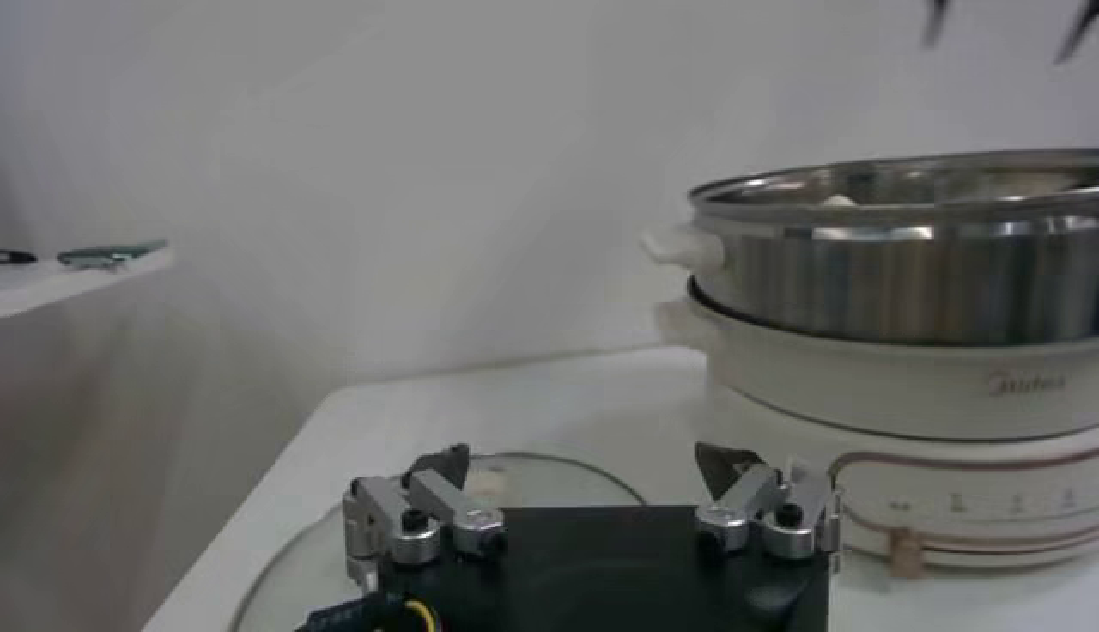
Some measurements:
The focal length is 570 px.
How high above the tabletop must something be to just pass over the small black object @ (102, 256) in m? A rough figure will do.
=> around 0.22 meters
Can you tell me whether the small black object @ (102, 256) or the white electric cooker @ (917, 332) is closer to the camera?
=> the white electric cooker
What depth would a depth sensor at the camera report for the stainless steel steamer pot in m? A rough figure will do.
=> around 0.26 meters
